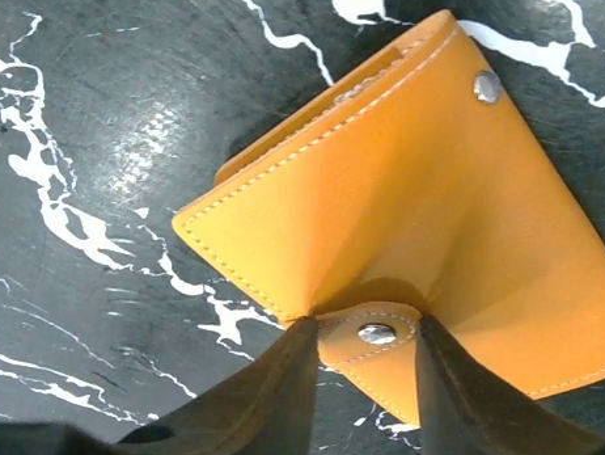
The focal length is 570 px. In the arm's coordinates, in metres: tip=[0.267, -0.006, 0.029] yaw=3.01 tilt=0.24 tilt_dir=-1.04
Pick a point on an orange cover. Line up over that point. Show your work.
Orange cover: at (396, 205)
Where the gripper would land: (364, 326)
Gap right in the picture ≈ 0.007 m
Gap up in the picture ≈ 0.038 m
Picture right, in the arm's axes = (cos(yaw), sin(yaw)) = (cos(3.01), sin(3.01)) = (-0.991, 0.131)
Picture up, in the arm's axes = (-sin(yaw), cos(yaw)) = (-0.131, -0.991)
Move = gap right × picture right + gap up × picture up = 0.007 × (-0.991, 0.131) + 0.038 × (-0.131, -0.991) = (-0.012, -0.037) m
Target = tip + move = (0.267, -0.006) + (-0.012, -0.037) = (0.255, -0.043) m
Distance to move = √((-0.012)² + (-0.037)²) = 0.039 m
Already lined up (within 0.02 m)? 0.039 ≥ 0.02, so no
